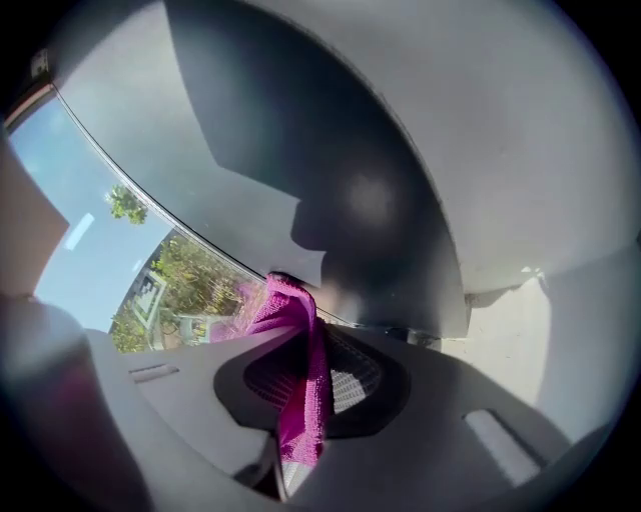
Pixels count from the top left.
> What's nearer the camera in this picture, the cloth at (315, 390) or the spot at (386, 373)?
the spot at (386, 373)
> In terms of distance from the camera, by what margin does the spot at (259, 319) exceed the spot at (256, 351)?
4.0 centimeters
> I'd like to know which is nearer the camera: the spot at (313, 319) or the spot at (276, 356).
the spot at (276, 356)
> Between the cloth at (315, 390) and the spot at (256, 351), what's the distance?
5.7 centimeters
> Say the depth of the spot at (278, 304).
10.6 centimeters
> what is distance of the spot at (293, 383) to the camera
8.3 centimeters
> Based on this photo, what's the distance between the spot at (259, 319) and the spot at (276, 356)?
4.0 centimeters
